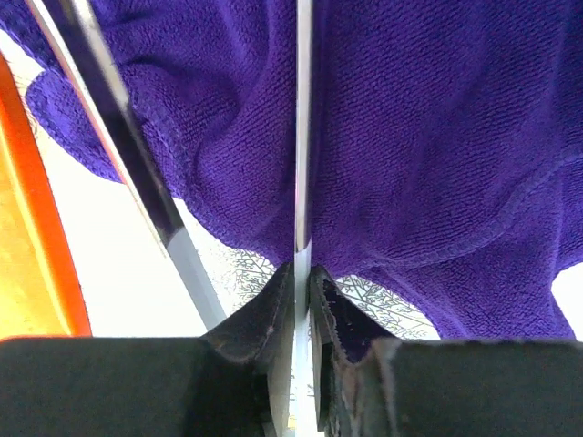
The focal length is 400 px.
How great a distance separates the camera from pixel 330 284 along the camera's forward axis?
0.117 m

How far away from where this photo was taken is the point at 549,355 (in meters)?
0.033

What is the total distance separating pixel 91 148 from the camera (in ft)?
0.480

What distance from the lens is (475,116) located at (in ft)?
0.346

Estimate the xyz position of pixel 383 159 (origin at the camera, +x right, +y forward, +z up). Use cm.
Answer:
(2.7, 11.6, 1.7)

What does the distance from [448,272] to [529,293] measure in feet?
0.095

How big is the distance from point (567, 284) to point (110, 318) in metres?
0.226

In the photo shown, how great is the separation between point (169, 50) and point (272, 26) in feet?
0.108

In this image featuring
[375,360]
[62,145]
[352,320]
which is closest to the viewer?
[375,360]

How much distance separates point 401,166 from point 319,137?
26 mm

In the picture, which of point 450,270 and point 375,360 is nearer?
point 375,360

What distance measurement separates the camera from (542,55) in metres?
0.099

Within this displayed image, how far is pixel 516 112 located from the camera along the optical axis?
0.341 ft

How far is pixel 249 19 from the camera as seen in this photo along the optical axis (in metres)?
0.112

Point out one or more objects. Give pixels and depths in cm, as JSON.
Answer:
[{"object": "purple cloth", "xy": [461, 137], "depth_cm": 10.8}]

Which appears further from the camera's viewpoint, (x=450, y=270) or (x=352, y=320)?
(x=450, y=270)

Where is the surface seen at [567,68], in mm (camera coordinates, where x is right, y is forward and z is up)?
(76, 106, 41)

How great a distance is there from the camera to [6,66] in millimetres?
143
